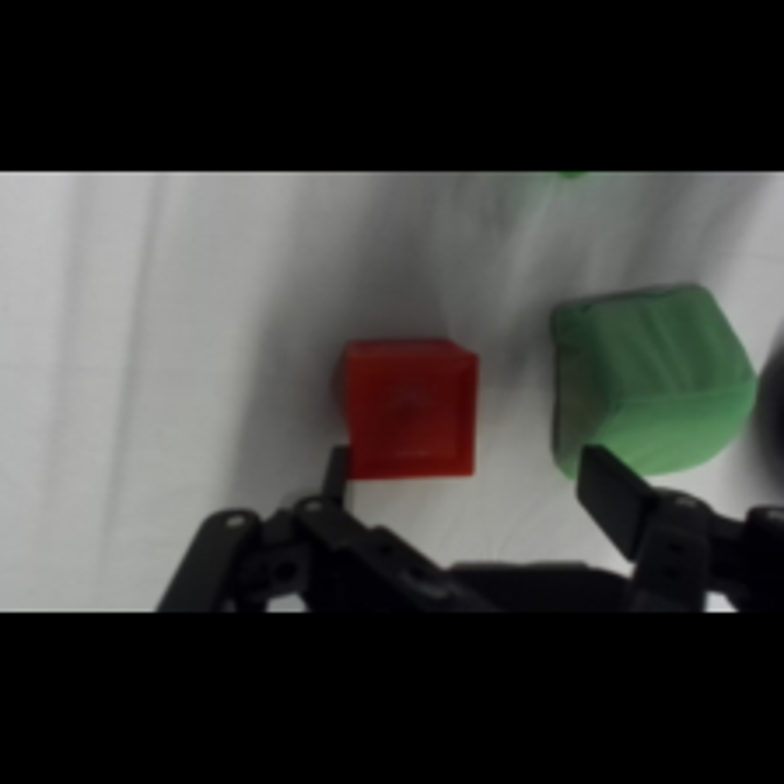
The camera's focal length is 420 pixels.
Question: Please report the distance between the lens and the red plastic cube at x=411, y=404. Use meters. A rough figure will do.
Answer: 0.18

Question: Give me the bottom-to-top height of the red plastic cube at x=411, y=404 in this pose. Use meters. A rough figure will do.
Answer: 0.05

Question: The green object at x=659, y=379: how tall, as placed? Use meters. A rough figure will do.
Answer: 0.05

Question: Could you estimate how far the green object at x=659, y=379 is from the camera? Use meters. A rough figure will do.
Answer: 0.19

